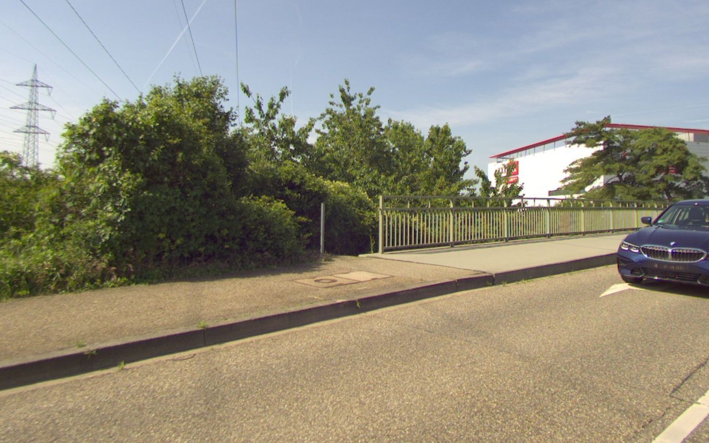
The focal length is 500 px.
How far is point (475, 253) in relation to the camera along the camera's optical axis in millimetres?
10769

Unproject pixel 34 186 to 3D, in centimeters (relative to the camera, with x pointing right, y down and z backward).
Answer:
(-598, -63, -915)

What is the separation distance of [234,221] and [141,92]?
4778mm

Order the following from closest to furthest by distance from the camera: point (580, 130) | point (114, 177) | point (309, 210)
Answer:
1. point (114, 177)
2. point (309, 210)
3. point (580, 130)

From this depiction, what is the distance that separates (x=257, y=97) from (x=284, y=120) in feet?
6.08

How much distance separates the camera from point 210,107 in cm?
1042

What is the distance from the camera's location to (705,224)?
8411 mm

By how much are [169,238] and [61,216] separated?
161 centimetres

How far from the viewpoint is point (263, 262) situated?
28.9ft

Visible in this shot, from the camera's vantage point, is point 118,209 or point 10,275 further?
point 118,209

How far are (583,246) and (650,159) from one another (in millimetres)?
36075

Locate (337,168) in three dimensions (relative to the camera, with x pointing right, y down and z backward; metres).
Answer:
(-0.56, -1.69, -16.38)

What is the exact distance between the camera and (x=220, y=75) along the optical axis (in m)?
11.5

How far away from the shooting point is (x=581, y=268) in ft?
33.6

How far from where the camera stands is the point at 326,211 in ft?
37.7

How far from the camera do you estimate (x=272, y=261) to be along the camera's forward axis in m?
8.86

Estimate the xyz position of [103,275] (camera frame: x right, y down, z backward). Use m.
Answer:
(-3.49, 0.72, -6.93)

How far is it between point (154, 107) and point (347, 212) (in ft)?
16.8

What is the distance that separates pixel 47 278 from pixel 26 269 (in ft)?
0.88

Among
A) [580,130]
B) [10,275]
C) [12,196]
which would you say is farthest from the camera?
[580,130]

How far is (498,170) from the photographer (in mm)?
17697

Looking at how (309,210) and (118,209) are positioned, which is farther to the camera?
(309,210)

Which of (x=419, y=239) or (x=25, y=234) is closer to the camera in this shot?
(x=25, y=234)
